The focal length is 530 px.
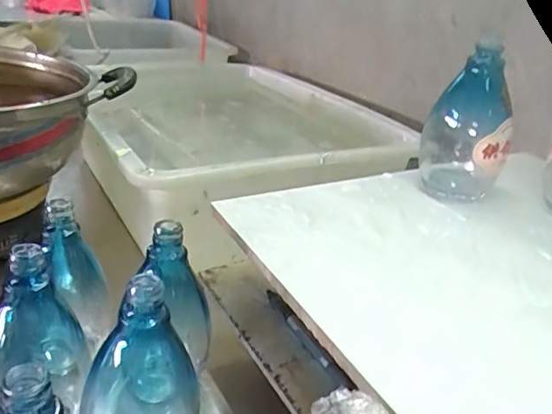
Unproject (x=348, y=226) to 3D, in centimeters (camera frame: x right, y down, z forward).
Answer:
(6.0, 1.6, 44.4)

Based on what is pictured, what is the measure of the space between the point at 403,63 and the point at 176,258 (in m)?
0.582

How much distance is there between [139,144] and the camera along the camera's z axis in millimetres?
725

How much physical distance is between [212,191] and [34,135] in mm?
179

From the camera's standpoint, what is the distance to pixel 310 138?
2.570 ft

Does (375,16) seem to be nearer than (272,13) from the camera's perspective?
Yes

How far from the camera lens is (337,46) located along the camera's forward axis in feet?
3.165

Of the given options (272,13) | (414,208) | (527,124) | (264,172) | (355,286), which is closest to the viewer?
(355,286)

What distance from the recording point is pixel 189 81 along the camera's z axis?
989mm

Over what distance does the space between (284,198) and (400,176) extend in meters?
0.140

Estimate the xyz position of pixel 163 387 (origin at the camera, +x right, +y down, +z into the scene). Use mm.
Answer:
(-82, 132, 383)

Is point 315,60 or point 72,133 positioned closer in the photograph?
point 72,133

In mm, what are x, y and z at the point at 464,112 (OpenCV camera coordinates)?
(171, -86, 493)

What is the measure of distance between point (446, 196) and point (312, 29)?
0.591 meters

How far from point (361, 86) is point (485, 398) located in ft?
2.349

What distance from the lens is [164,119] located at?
1.002 meters

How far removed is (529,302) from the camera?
1.212ft

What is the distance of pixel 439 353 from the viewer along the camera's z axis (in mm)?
331

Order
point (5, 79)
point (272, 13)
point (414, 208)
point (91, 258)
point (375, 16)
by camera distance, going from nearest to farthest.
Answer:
1. point (91, 258)
2. point (414, 208)
3. point (5, 79)
4. point (375, 16)
5. point (272, 13)

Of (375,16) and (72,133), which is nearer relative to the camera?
(72,133)

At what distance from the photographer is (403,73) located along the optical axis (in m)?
0.840

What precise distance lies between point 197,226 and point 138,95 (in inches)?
17.57

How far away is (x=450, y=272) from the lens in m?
0.401
